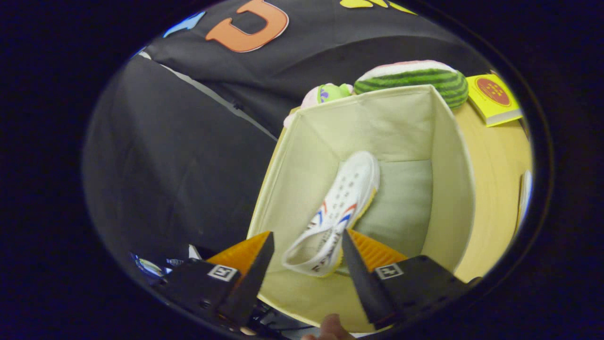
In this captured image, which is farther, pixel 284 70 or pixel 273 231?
pixel 284 70

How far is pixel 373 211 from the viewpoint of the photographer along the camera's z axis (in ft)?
0.662

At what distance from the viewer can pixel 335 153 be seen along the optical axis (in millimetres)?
267

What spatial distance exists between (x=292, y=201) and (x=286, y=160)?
0.201ft

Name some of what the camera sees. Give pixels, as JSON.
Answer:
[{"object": "yellow book", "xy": [492, 97]}, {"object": "watermelon plush", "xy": [415, 75]}, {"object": "cream fabric storage box", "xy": [448, 155]}, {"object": "white shoe", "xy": [347, 194]}, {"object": "table", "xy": [495, 188]}]

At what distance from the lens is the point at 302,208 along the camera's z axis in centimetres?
20.9

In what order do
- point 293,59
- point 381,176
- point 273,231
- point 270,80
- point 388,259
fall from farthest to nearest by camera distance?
point 270,80 > point 293,59 > point 381,176 > point 273,231 > point 388,259

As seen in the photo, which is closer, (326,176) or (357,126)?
(357,126)

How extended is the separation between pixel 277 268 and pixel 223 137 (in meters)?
0.680

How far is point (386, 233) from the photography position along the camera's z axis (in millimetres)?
172

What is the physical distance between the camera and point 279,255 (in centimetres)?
17.1

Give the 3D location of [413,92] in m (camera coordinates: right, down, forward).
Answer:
(0.114, -0.096, 0.108)

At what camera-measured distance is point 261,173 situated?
0.788 meters

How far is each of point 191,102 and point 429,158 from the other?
2.928ft

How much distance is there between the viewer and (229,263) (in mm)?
74

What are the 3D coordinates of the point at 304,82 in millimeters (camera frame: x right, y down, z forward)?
(-9, -401, 501)

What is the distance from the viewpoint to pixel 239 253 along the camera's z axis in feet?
0.298

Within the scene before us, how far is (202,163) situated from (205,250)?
47.3cm
